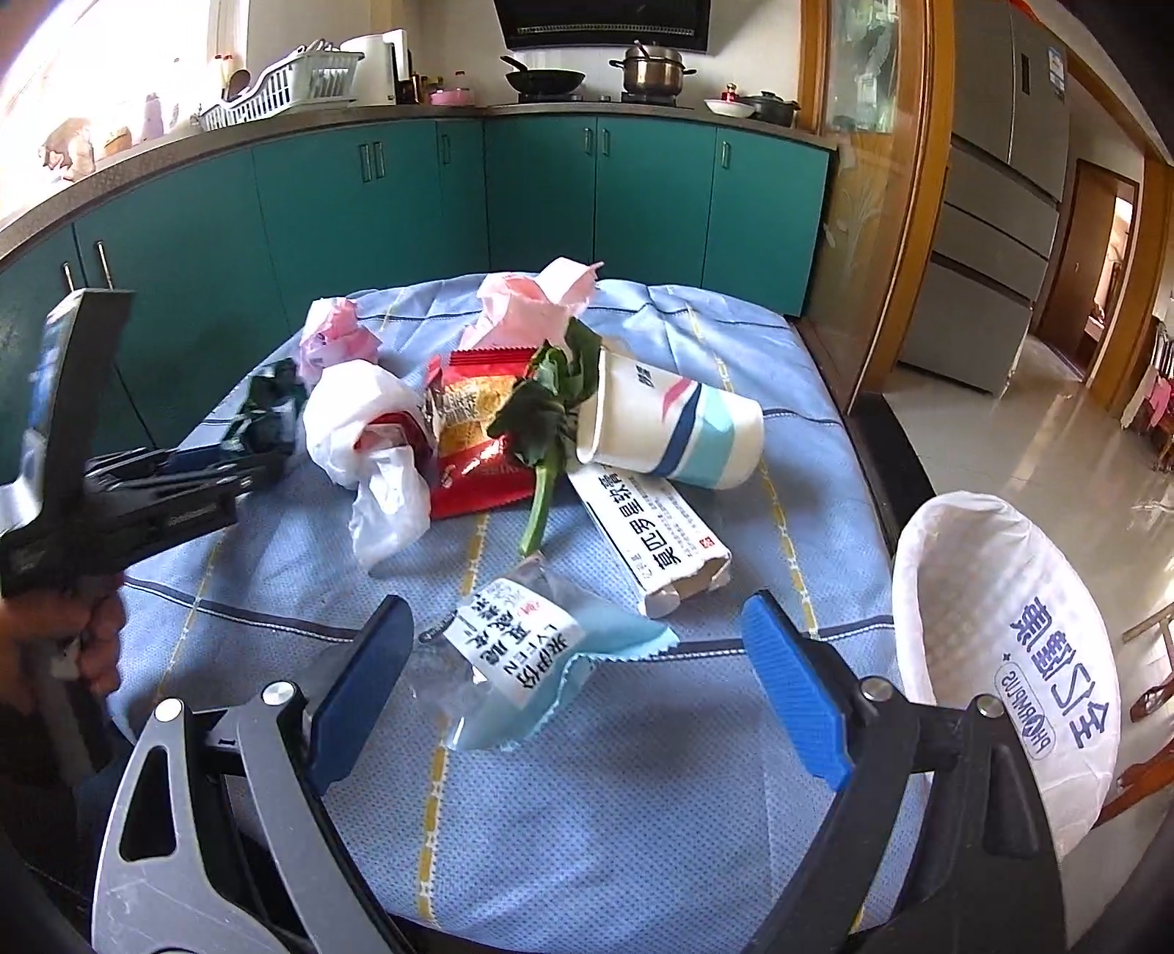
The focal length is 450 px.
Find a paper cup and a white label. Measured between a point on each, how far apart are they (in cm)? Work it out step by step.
Paper cup: at (658, 422), depth ~ 19.4 cm
White label: at (515, 637), depth ~ 12.7 cm
Offset in the image plane ~ 8.9 cm
Depth offset = 19.4 - 12.7 = 6.7 cm
Straight-line distance = sqrt(offset in the image plane**2 + depth offset**2) = sqrt(8.9**2 + 6.7**2) = 11.1 cm
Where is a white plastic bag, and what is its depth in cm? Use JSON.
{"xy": [365, 422], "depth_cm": 19.7}
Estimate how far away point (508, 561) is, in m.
0.207
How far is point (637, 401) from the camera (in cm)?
19.6
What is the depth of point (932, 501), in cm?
23.7
